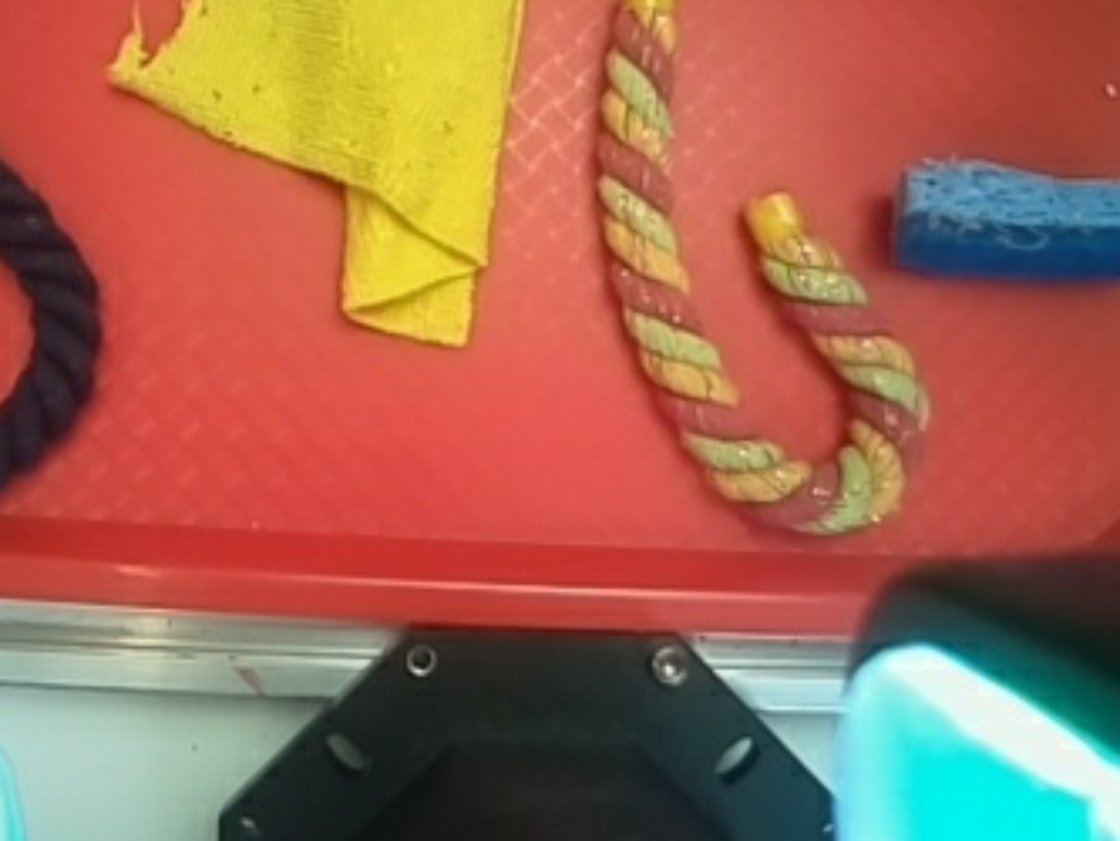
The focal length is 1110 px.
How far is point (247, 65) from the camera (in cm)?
30.3
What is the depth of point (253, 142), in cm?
30.1
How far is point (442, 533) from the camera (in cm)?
29.4
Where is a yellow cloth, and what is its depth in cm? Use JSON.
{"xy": [348, 48], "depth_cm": 29.5}
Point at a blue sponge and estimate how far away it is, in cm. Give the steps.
Location: (977, 216)
Endpoints: (1030, 277), (1038, 177)
Span in pixels = sqrt((1038 - 1030)**2 + (277 - 177)**2) = 100 px
Physical span ~ 2.7 cm
Distance = focal length * physical span / span in pixels = 1110 * 2.7 / 100 = 30.0 cm
